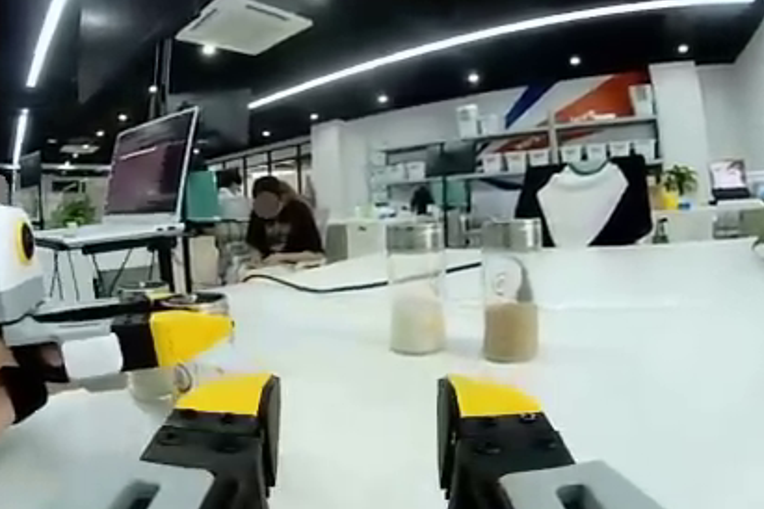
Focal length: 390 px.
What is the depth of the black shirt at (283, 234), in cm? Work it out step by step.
Actual size ≈ 27.2 cm
Opposite edges: (282, 207), (285, 252)
Apparent size = sqrt((285 - 282)^2 + (252 - 207)^2) = 45 px
Depth = focal length * actual size / apparent size = 390 * 27.2 / 45 = 235.7 cm
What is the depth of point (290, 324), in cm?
47.2
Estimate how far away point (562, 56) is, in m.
4.586
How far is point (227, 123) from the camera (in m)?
2.055
